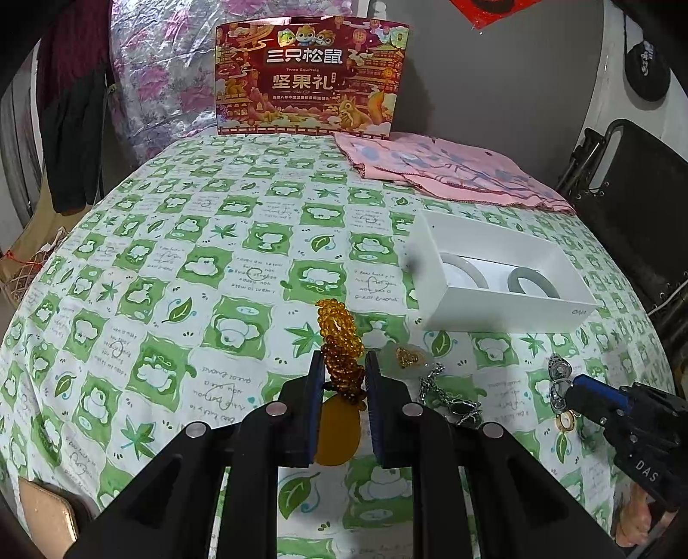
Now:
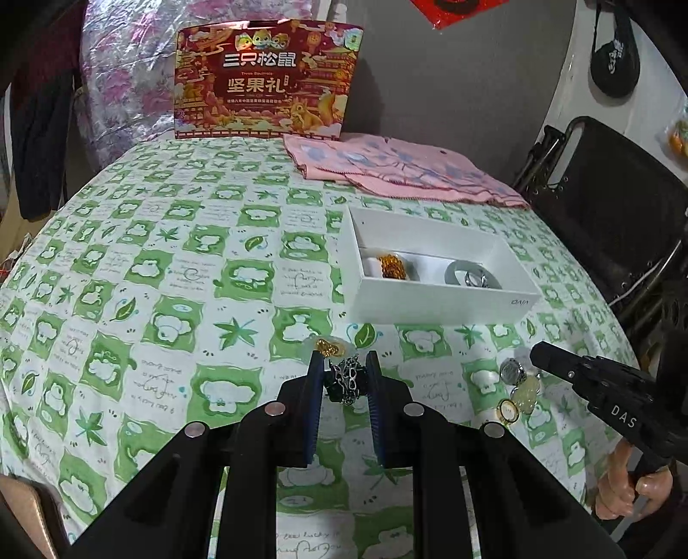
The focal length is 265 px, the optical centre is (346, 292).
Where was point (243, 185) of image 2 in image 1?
[300, 182]
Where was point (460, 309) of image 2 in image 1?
[526, 318]
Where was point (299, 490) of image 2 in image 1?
[380, 503]
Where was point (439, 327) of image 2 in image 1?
[507, 336]
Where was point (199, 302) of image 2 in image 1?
[266, 304]
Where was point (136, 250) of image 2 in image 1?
[188, 246]
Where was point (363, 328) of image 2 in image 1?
[439, 336]
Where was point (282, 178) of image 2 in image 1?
[340, 177]
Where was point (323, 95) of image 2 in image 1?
[371, 93]
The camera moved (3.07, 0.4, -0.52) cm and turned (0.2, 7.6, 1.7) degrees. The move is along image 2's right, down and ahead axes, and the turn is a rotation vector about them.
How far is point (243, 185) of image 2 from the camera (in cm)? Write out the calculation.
Same point in image 1: (300, 182)
Lens distortion: too large to triangulate
Depth by eye: about 30.1 cm
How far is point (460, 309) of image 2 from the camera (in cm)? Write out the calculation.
Same point in image 1: (526, 318)
Lens distortion: too large to triangulate
Depth by eye: about 20.0 cm
